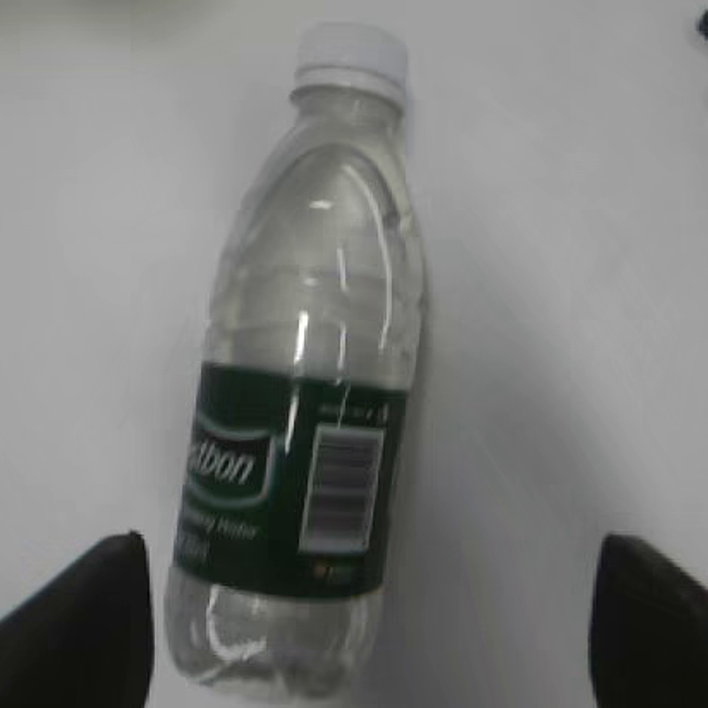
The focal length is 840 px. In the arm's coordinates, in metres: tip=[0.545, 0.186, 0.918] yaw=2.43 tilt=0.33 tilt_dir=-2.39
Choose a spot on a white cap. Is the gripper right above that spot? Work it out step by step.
White cap: pixel (360, 57)
Going straight down, the gripper lands at: (349, 498)
Offset right in the picture ~ 0.004 m
Offset up in the picture ~ 0.118 m
Picture right, in the arm's axes = (cos(yaw), sin(yaw)) = (cos(2.43), sin(2.43)) = (-0.757, 0.653)
Picture up, in the arm's axes = (-sin(yaw), cos(yaw)) = (-0.653, -0.757)
Move = offset right * picture right + offset up * picture up = 0.004 * (-0.757, 0.653) + 0.118 * (-0.653, -0.757) = (-0.080, -0.087) m
Target = tip + move = (0.545, 0.186) + (-0.080, -0.087) = (0.465, 0.099) m
Length of the move = sqrt((-0.080)**2 + (-0.087)**2) = 0.118 m
Lined up (within 0.02 m)? 0.118 >= 0.02, so no
